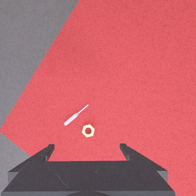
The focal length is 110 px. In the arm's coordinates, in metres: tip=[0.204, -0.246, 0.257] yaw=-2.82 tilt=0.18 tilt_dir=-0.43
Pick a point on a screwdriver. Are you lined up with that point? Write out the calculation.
Screwdriver: at (73, 117)
Spot straight below the gripper: (95, 122)
Offset right in the picture ≈ -0.078 m
Offset up in the picture ≈ 0.020 m
Picture right, in the arm's axes = (cos(yaw), sin(yaw)) = (cos(-2.82), sin(-2.82)) = (-0.949, -0.316)
Picture up, in the arm's axes = (-sin(yaw), cos(yaw)) = (0.316, -0.949)
Move = offset right × picture right + offset up × picture up = -0.078 × (-0.949, -0.316) + 0.020 × (0.316, -0.949) = (0.080, 0.006) m
Goal = tip + move = (0.204, -0.246) + (0.080, 0.006) = (0.284, -0.240) m
Length of the move = √(0.080² + 0.006²) = 0.080 m
Lined up (within 0.02 m)? 0.080 ≥ 0.02, so no
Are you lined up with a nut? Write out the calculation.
Nut: at (87, 133)
Spot straight below the gripper: (95, 122)
Offset right in the picture ≈ -0.028 m
Offset up in the picture ≈ -0.037 m
Picture right, in the arm's axes = (cos(yaw), sin(yaw)) = (cos(-2.82), sin(-2.82)) = (-0.949, -0.316)
Picture up, in the arm's axes = (-sin(yaw), cos(yaw)) = (0.316, -0.949)
Move = offset right × picture right + offset up × picture up = -0.028 × (-0.949, -0.316) + (-0.037) × (0.316, -0.949) = (0.015, 0.044) m
Goal = tip + move = (0.204, -0.246) + (0.015, 0.044) = (0.219, -0.202) m
Length of the move = √(0.015² + 0.044²) = 0.046 m
Lined up (within 0.02 m)? 0.046 ≥ 0.02, so no
